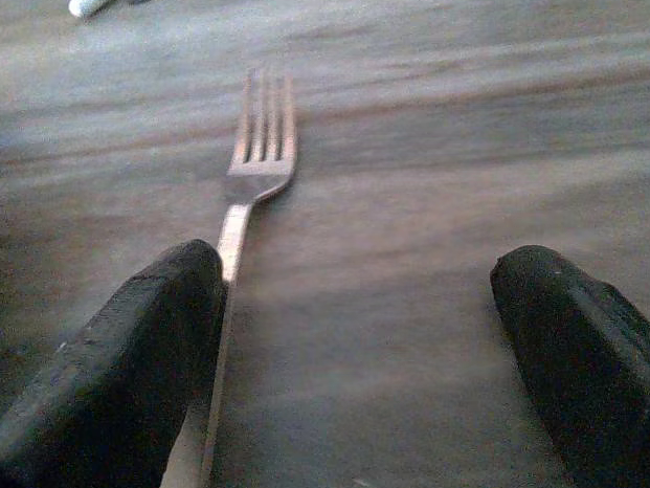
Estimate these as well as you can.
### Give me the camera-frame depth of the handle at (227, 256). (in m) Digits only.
0.112

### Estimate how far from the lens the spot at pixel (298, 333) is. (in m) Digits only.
0.096

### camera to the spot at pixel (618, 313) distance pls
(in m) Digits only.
0.069

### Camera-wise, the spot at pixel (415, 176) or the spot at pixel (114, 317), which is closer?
spot at pixel (114, 317)

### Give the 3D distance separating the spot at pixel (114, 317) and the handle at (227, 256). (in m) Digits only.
0.048

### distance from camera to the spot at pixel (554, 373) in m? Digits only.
0.075

